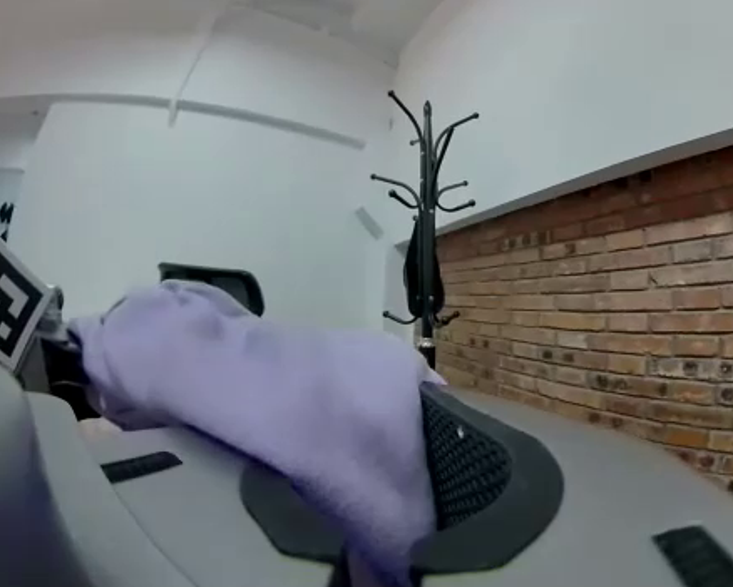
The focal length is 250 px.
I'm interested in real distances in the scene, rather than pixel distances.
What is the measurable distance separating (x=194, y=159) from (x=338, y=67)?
1.189 meters

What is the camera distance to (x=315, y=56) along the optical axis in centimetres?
135.8

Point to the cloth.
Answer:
[313, 413]

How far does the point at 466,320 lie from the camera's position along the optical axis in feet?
3.567

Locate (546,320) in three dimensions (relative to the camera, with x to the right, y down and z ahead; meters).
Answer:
(0.590, 0.104, 0.713)

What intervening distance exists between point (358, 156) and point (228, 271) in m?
1.272

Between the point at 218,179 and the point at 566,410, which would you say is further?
the point at 218,179

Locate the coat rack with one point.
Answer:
(429, 213)

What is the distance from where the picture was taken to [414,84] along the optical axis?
4.297 ft

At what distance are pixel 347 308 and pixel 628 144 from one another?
1.450 m

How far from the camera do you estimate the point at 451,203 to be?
0.987 m

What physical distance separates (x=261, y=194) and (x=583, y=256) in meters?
1.531

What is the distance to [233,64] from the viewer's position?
3.847 ft

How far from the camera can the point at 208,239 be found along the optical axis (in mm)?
1243

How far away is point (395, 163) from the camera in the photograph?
4.890 ft

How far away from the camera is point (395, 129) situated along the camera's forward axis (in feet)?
4.983

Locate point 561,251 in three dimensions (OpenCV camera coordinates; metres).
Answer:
(0.624, -0.122, 0.659)

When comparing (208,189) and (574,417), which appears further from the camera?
(208,189)

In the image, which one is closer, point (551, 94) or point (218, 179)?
point (551, 94)
